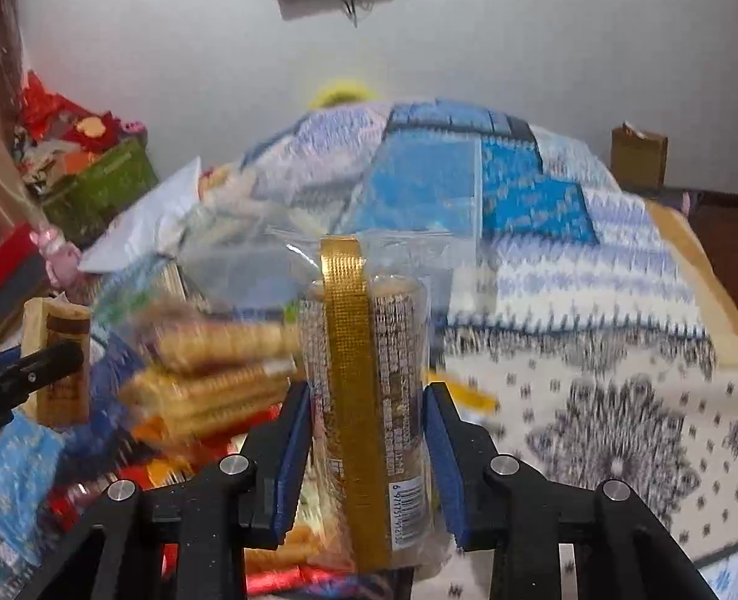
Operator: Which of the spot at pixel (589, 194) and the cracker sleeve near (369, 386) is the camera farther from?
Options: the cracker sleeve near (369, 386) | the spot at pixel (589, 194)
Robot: the spot at pixel (589, 194)
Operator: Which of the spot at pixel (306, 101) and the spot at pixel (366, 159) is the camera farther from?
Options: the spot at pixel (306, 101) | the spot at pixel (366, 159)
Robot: the spot at pixel (306, 101)
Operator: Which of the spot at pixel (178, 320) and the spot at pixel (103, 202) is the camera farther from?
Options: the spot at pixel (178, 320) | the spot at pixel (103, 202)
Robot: the spot at pixel (103, 202)
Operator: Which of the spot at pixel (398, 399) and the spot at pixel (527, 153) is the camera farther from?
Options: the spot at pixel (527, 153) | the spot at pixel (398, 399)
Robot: the spot at pixel (527, 153)
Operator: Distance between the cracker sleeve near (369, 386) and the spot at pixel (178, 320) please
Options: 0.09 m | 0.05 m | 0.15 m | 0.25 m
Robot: 0.15 m
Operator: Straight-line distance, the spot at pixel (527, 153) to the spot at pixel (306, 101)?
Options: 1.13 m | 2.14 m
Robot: 1.13 m
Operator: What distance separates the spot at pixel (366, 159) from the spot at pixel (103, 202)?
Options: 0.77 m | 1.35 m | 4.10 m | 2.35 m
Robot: 1.35 m
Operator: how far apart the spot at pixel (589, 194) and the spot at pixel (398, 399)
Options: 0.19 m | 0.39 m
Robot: 0.39 m
